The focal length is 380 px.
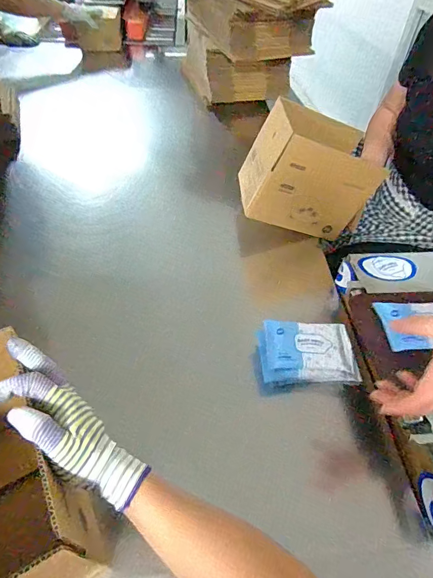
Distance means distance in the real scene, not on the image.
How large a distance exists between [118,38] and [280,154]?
1662mm

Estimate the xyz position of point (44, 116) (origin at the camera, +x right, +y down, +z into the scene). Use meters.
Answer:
(-0.833, -0.835, 1.815)

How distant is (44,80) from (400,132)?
168.0 cm

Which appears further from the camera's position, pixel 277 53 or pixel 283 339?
pixel 277 53

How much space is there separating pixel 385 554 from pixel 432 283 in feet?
1.407

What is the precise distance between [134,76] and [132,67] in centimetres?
4.9

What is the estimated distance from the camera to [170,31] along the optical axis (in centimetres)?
215.2

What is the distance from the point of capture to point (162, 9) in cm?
222.2

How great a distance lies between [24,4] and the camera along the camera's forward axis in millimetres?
1672

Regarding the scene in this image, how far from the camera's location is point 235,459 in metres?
0.904

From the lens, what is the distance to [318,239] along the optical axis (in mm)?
910

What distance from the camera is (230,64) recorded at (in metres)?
1.223

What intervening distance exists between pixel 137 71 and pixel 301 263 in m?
1.652

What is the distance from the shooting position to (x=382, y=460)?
1.924 ft

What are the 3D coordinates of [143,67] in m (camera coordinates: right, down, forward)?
(-0.392, -1.197, 2.026)

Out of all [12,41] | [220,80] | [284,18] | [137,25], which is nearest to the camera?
[284,18]

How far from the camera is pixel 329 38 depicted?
6.387 feet

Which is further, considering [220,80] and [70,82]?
[70,82]

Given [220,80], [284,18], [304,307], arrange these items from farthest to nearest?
[220,80]
[284,18]
[304,307]

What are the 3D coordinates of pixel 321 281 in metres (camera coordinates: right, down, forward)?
(0.262, -0.018, 0.934)

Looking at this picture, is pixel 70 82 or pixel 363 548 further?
pixel 70 82

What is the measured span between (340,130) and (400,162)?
17.8 cm

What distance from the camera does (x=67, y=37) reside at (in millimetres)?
1808
